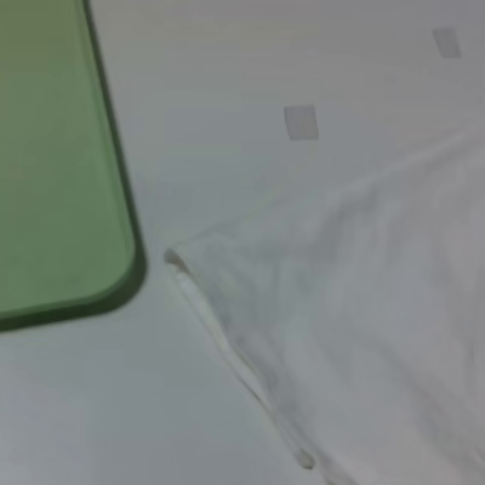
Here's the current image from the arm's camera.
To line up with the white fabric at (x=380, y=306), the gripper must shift right.
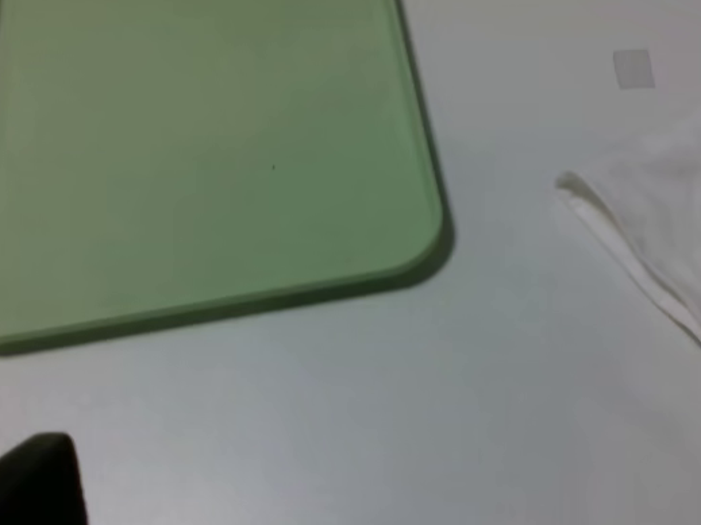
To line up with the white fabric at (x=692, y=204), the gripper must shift right.
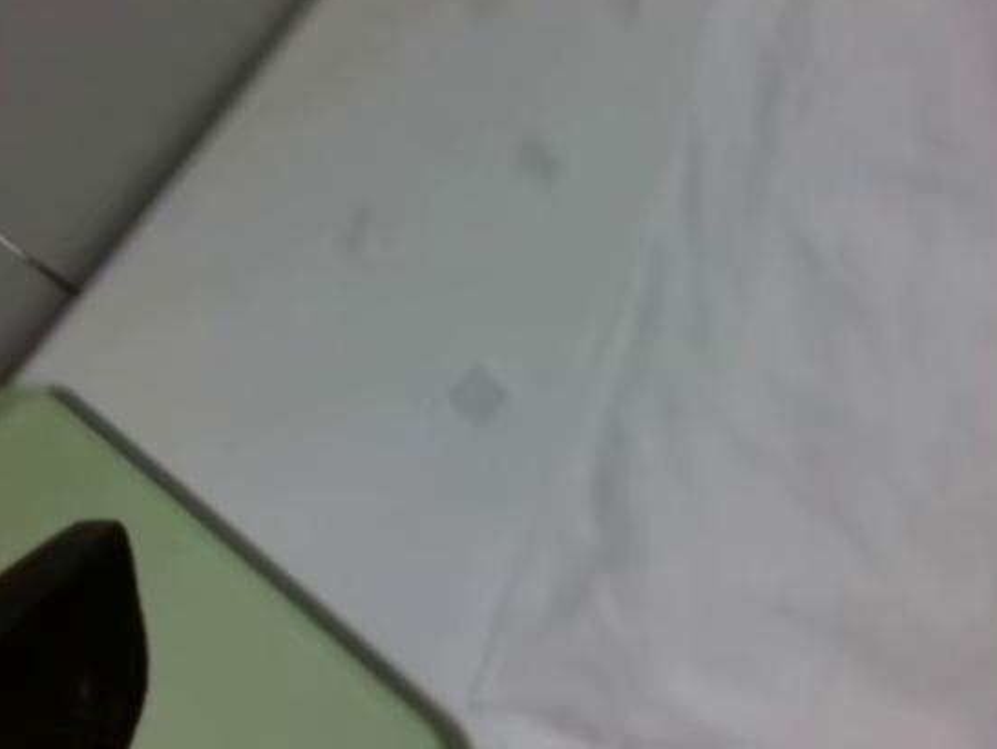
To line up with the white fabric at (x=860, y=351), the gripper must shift right.
